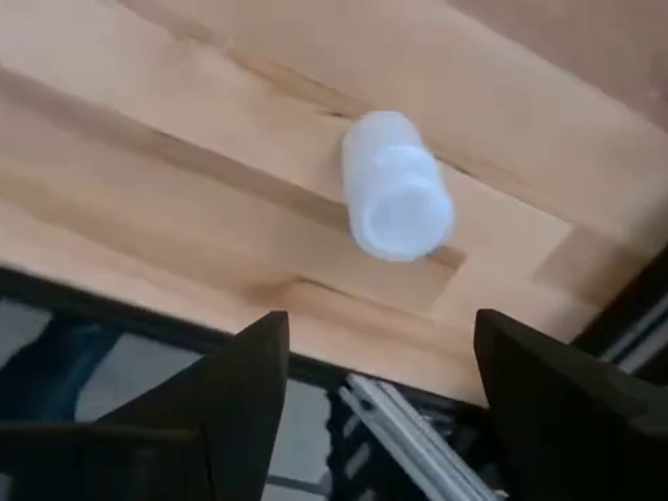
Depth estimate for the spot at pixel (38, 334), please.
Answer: 0.228 m
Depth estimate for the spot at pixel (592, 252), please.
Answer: 0.201 m
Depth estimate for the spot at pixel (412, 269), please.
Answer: 0.211 m
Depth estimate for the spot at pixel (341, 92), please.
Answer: 0.167 m
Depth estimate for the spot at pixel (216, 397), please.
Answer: 0.065 m
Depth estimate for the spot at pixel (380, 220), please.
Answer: 0.132 m
